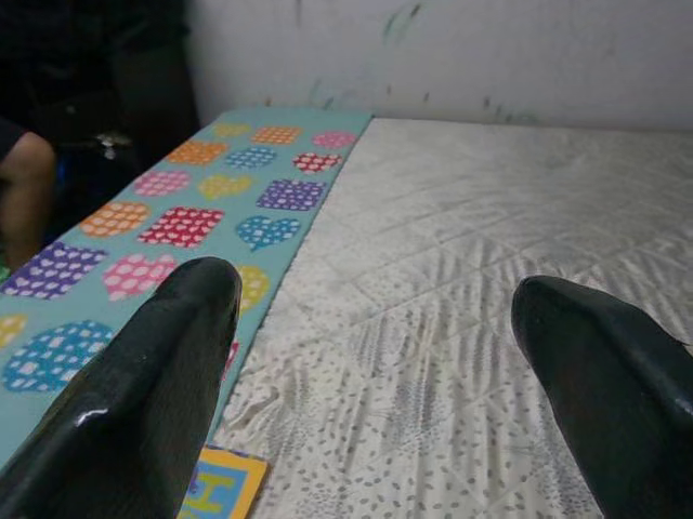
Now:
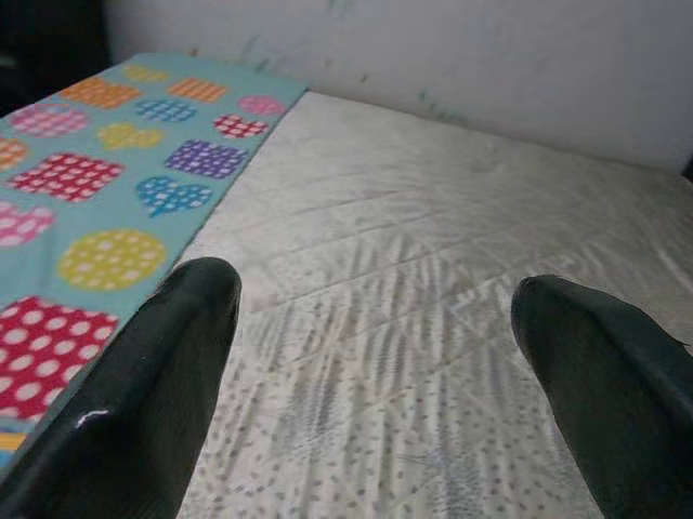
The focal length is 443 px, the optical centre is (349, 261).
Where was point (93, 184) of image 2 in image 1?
[202, 230]
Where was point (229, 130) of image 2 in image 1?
[307, 166]
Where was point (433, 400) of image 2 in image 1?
[533, 393]
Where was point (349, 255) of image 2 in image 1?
[433, 265]
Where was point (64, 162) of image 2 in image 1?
[177, 215]
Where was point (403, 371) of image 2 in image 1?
[499, 368]
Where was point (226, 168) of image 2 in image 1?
[310, 200]
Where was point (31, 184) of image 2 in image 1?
[155, 237]
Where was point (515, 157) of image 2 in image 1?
[593, 147]
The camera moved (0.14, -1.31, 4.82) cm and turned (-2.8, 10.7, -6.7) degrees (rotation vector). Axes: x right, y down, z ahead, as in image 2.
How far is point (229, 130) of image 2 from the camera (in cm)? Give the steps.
In image 1: (307, 166)
Lens distortion: small
Corrected for the turn = (307, 166) rotated by (2.8, -10.7, 6.7) degrees = (234, 130)
Shift in x = 234 - 229 = 5 px, too small to triangulate
Depth by eye ≈ 101.1 cm
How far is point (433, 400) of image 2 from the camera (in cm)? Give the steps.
In image 1: (533, 393)
Lens distortion: small
Corrected for the turn = (533, 393) rotated by (2.8, -10.7, 6.7) degrees = (426, 378)
Shift in y = 378 - 400 = -22 px
Pixels from centre = 378 - 261 = 117 px
Depth = (focal length * move down - pixels from centre * move ahead) / shift = (443 * (-1.31) - 117 * 4.82) / (-22) = (-580.33 - 563.94) / (-22) = -1144.27 / (-22) = 52.0 cm
